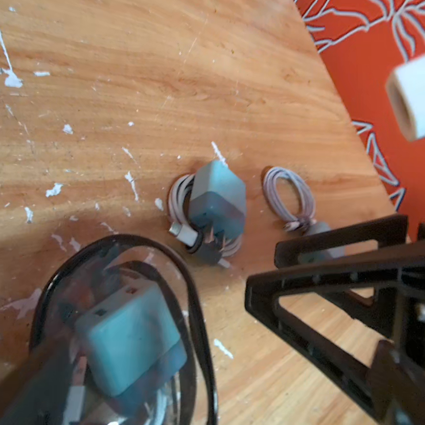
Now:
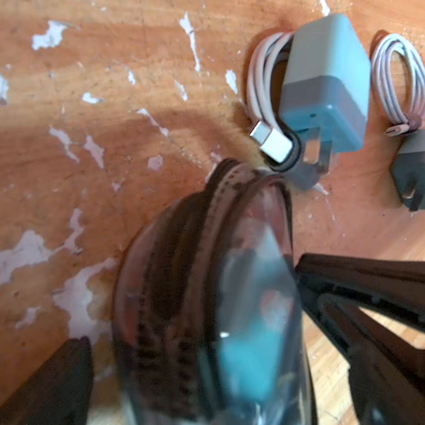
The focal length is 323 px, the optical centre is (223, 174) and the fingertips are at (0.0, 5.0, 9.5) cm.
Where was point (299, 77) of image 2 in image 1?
[196, 195]
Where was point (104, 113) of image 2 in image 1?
[81, 225]
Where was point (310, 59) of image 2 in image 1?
[201, 184]
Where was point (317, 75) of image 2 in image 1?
[204, 192]
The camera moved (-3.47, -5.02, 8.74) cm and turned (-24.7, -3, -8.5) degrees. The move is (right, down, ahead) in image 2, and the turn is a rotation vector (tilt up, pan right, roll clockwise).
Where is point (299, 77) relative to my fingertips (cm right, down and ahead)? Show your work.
Same point in image 1: (196, 195)
Lens distortion: small
Without the rotation = (196, 195) rotated by (24.7, 3, 8.5) degrees = (220, 47)
Parallax in x = 220 - 299 = -79 px
Pixels from centre = 220 - 223 = -3 px
Depth = (focal length × move right - pixels from centre × move ahead) / parallax = (323 × (-3.47) - (-3) × 8.74) / (-79) = (-1120.81 - (-26.22)) / (-79) = -1094.59 / (-79) = 13.9 cm
Right of the camera ≈ 3.3 cm
Down from the camera ≈ -3.9 cm
Offset = (right, down, depth) - fingertips = (3.3, -3.9, 13.9) - (0.0, 5.0, 9.5) = (3.3, -8.9, 4.4) cm
Would the fingertips close on that exact spot? no
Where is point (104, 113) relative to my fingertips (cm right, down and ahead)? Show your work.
Same point in image 1: (81, 225)
Lens distortion: small, but non-square pixels can throw off triangulation
Depth by eye ≈ 10.8 cm
Right of the camera = (x - centre x) × depth / focal length = (104 - 223) × 10.8 / 323 = -4.0 cm
Down from the camera = (y - centre y) × depth / focal length = (113 - 174) × 10.8 / 323 = -2.0 cm
Offset = (right, down, depth) - fingertips = (-4.0, -2.0, 10.8) - (0.0, 5.0, 9.5) = (-4.0, -7.0, 1.3) cm
Would the fingertips close on that exact spot? no
